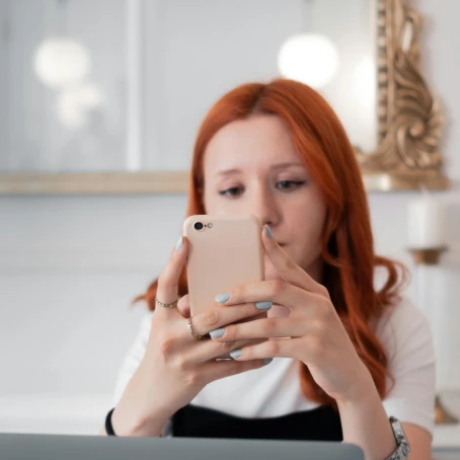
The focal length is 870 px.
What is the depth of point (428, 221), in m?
2.039
